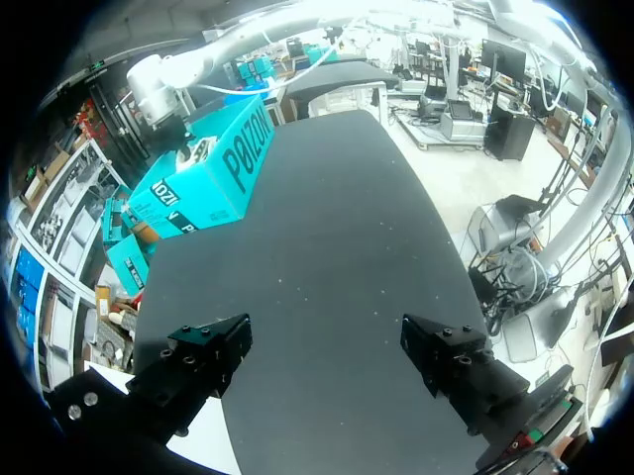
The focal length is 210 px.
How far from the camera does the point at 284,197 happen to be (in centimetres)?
42.0

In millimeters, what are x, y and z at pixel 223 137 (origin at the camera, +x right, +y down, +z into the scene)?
(-203, -211, 326)

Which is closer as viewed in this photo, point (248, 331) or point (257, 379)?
point (248, 331)

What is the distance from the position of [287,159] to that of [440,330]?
519 mm

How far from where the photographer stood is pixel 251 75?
1.257 meters

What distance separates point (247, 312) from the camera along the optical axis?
297 millimetres

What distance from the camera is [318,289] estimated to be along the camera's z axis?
29.9 cm

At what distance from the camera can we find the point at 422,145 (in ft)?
5.061

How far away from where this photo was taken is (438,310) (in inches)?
9.81

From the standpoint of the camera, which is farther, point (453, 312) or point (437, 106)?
point (437, 106)

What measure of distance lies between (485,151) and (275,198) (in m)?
2.160

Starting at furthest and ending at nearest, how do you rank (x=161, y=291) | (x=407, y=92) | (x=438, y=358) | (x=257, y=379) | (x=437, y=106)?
(x=407, y=92)
(x=437, y=106)
(x=161, y=291)
(x=257, y=379)
(x=438, y=358)

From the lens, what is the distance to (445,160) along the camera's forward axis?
1471 mm

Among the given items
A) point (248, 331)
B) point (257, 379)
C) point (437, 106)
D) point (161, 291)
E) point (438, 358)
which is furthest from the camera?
point (437, 106)

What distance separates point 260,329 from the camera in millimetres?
279

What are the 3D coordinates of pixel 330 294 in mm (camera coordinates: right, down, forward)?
(3, 68, 292)

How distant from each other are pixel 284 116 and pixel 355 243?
4.239 feet

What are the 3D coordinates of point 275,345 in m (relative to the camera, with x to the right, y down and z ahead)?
(-0.073, 0.139, 0.263)

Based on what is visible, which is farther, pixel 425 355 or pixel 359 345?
pixel 359 345

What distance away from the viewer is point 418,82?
2.098 meters

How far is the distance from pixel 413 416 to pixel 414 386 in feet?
0.140

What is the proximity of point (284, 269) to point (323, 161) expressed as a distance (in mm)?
282

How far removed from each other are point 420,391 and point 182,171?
0.492 m
